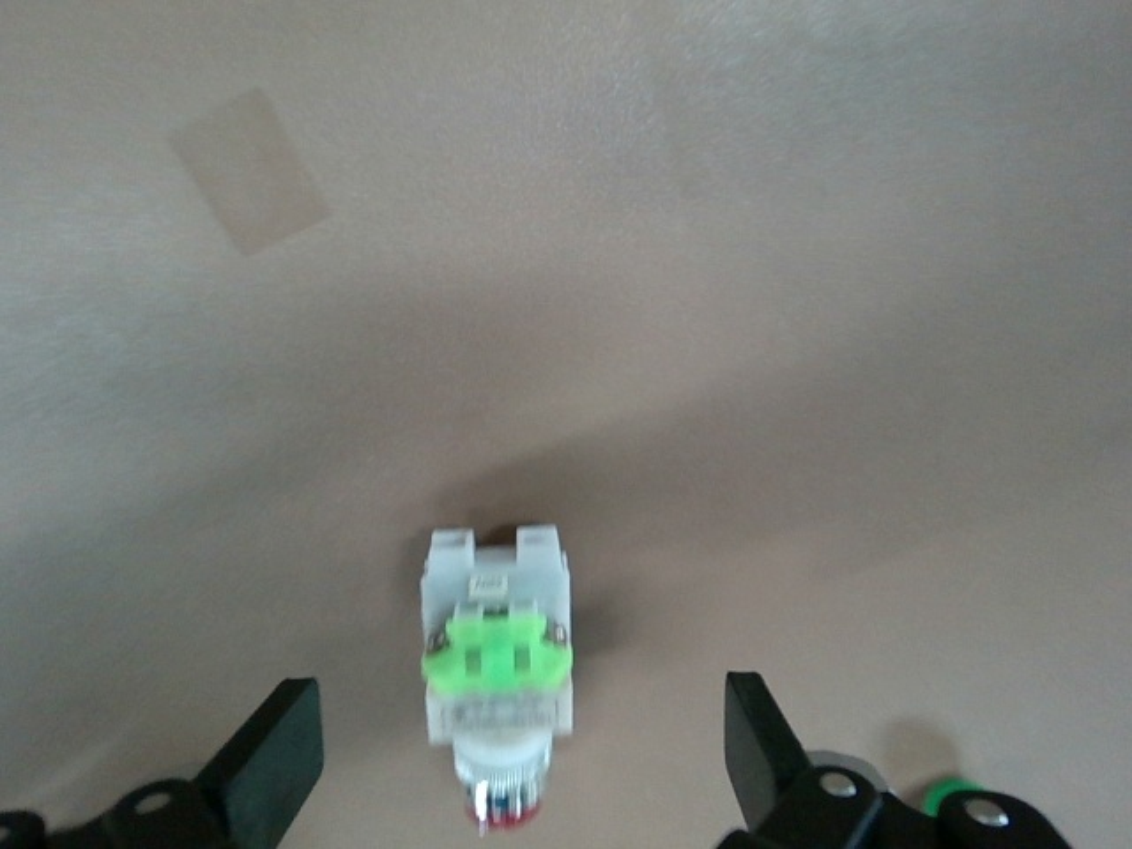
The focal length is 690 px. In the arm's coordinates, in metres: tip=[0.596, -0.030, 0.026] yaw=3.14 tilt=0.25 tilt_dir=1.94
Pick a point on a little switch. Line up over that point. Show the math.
Little switch: pixel (496, 681)
Spot straight below the gripper: (527, 671)
Offset right in the picture ≈ -0.008 m
Offset up in the picture ≈ -0.002 m
Picture right, in the arm's axes = (cos(yaw), sin(yaw)) = (cos(3.14), sin(3.14)) = (-1.000, 0.002)
Picture up, in the arm's axes = (-sin(yaw), cos(yaw)) = (-0.002, -1.000)
Move = offset right * picture right + offset up * picture up = -0.008 * (-1.000, 0.002) + (-0.002) * (-0.002, -1.000) = (0.008, 0.002) m
Goal = tip + move = (0.596, -0.030) + (0.008, 0.002) = (0.604, -0.028) m
Length of the move = sqrt(0.008^2 + 0.002^2) = 0.008 m
Already lined up (within 0.02 m)? 0.008 < 0.02, so yes
